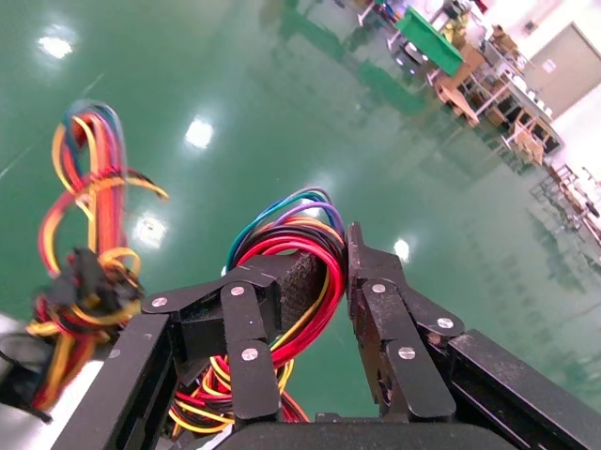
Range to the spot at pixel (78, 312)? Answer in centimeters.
17.5 centimeters

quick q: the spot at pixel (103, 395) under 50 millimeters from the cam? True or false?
false

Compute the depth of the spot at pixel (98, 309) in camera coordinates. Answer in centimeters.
17.9 centimeters

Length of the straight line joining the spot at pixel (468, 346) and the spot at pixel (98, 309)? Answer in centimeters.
15.3 centimeters

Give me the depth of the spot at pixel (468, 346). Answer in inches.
3.6 inches

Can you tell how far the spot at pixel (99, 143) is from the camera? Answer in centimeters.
22.0 centimeters

